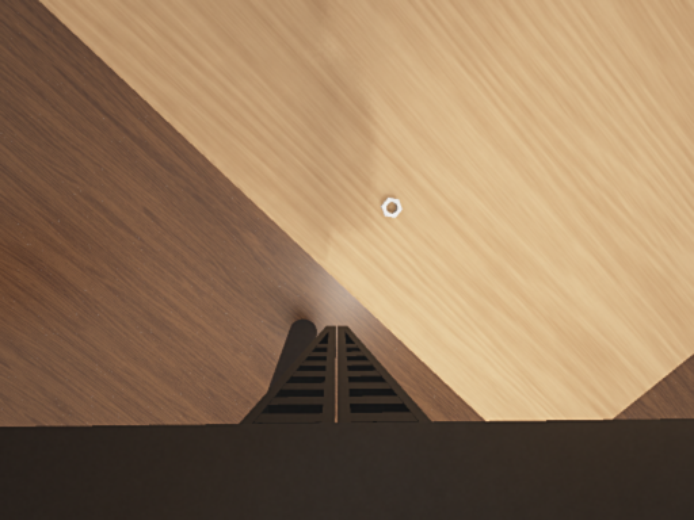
The range from the camera to the nut at x=397, y=207 is 16cm.
Judging by eye, pixel x=693, y=232 is 17cm from the camera.
The z-distance from the camera to pixel x=625, y=333 is 18cm.
The distance from the nut at x=397, y=207 to pixel x=0, y=270 is 129cm.
Pixel x=126, y=157 lies at roughly 85cm from the camera.
